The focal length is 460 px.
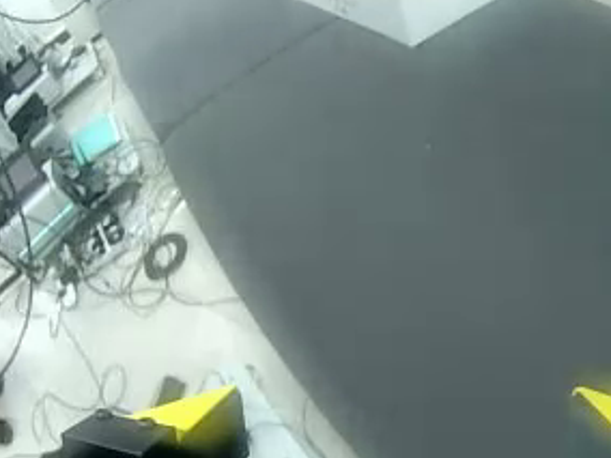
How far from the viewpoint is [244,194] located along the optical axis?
1.872ft

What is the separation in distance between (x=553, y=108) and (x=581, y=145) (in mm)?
69

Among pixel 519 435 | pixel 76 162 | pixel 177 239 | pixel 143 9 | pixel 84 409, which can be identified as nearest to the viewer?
pixel 519 435

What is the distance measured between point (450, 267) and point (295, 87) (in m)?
0.388

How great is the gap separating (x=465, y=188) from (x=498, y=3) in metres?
0.403

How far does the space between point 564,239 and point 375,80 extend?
0.351m

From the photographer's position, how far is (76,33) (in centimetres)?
364.9

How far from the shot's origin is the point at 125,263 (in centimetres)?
174.6

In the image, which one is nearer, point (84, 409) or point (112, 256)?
point (84, 409)

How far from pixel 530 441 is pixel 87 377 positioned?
1.613 meters

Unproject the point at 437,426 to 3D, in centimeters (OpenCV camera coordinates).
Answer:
(10.2, 16.4, 33.7)

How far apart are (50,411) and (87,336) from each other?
349 mm

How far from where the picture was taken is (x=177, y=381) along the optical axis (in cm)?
134.7

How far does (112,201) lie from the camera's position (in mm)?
1949

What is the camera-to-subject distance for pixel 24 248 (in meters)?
1.804

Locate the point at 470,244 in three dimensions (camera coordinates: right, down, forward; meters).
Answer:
(0.158, 0.015, 0.419)

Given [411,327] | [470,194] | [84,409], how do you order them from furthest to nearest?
[84,409] > [470,194] > [411,327]

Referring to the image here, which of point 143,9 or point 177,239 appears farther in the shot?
point 177,239

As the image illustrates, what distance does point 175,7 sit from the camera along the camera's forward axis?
3.653 feet

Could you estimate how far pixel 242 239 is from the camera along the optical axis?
530 millimetres

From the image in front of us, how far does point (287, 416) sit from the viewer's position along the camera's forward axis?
43.12 inches

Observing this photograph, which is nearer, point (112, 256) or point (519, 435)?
point (519, 435)

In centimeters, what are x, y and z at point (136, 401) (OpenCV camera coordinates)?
(-58.4, 55.2, 136.5)
